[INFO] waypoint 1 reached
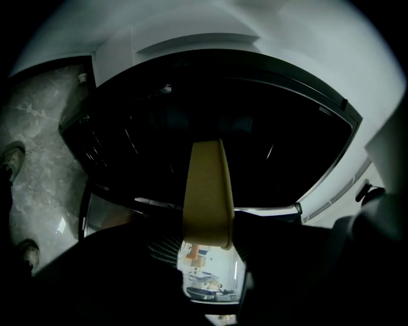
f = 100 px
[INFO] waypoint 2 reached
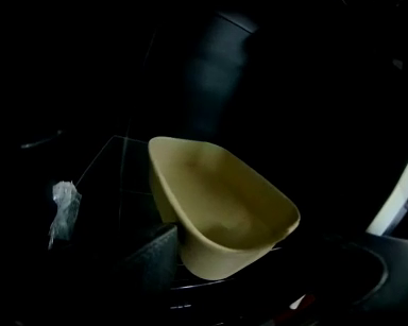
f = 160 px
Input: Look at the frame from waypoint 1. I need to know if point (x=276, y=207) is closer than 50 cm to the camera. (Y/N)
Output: Y
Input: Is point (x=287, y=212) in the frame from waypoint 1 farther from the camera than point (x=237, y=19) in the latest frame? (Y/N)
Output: Y
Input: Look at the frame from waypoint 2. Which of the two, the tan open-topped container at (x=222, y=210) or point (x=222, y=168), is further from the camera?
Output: point (x=222, y=168)
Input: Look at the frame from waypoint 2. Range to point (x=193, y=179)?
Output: approximately 16.5 cm
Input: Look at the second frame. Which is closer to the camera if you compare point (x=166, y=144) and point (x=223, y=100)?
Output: point (x=166, y=144)
